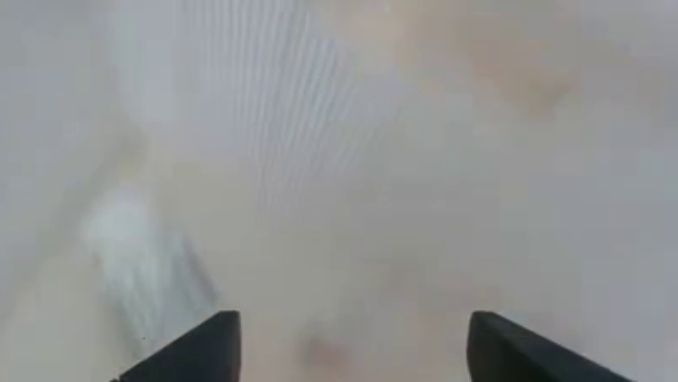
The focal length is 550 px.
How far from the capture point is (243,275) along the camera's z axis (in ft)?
1.021

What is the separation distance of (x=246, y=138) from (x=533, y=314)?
0.207m

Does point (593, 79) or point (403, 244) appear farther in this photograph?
point (593, 79)

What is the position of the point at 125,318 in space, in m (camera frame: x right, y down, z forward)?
(-0.101, 0.060, 0.248)

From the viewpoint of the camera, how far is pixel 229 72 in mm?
363

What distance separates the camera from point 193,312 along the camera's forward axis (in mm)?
249

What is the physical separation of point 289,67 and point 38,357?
0.234 metres

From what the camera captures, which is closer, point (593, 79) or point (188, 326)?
point (188, 326)

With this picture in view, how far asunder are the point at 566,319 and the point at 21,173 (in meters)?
0.335

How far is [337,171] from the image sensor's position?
35.3 cm

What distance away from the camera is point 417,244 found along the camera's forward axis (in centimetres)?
34.5

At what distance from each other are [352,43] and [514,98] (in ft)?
0.397

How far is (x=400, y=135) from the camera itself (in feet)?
1.229

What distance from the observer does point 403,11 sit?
418 mm

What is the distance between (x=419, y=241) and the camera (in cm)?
34.6

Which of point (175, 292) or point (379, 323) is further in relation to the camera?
point (379, 323)

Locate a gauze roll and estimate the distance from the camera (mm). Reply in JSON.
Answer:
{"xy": [146, 265], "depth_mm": 253}

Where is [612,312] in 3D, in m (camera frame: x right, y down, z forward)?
(0.171, 0.078, 0.358)
